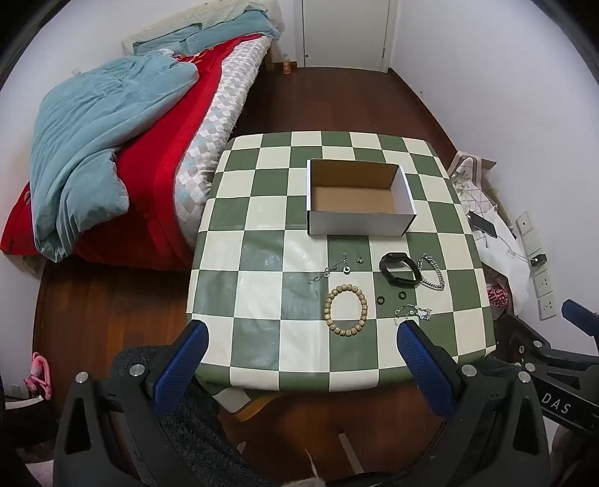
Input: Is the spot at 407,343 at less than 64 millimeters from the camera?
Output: no
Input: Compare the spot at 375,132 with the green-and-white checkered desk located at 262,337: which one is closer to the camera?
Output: the green-and-white checkered desk located at 262,337
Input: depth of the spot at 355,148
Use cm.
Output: ~48.2 centimeters
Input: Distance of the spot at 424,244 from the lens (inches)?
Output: ~14.7 inches
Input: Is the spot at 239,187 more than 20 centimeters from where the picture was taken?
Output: yes
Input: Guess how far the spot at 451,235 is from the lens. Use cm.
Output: ~38.1 centimeters
